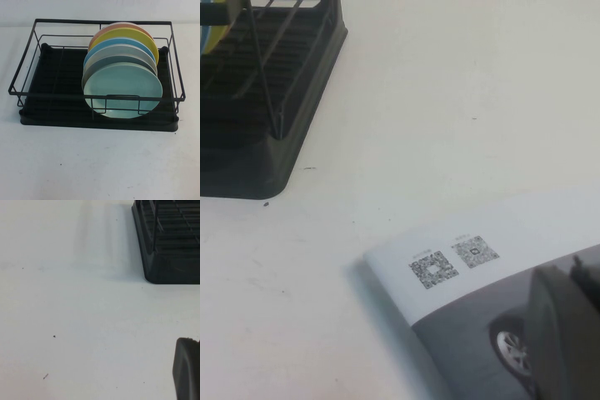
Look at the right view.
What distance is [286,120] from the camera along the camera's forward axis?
372 millimetres

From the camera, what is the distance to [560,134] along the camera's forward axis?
0.41m

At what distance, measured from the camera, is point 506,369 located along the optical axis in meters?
0.22

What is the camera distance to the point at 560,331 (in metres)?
0.08

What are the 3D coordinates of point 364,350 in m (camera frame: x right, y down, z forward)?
(-0.018, 0.076, 0.254)

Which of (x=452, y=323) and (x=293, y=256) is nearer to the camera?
(x=452, y=323)

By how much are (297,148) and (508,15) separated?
1.144 feet

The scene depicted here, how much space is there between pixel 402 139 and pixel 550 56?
0.21 m

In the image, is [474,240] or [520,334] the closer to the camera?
[520,334]

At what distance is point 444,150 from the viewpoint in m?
0.39

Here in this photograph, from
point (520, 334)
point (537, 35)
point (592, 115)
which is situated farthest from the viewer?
point (537, 35)

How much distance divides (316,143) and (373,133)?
4.8cm

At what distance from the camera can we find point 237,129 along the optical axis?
1.119ft

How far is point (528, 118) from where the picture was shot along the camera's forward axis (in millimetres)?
426

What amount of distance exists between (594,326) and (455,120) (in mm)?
353

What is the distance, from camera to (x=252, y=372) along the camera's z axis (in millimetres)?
244

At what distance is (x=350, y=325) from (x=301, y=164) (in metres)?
0.15

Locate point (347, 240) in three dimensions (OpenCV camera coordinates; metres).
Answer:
(-0.033, 0.026, 0.315)

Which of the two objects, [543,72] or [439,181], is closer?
[439,181]

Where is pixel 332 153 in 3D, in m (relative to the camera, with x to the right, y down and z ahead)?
(-0.053, -0.036, 0.390)

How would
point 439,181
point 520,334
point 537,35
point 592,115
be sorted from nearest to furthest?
point 520,334 → point 439,181 → point 592,115 → point 537,35

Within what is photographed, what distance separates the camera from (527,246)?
0.936 feet

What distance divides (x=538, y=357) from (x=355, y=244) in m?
0.21
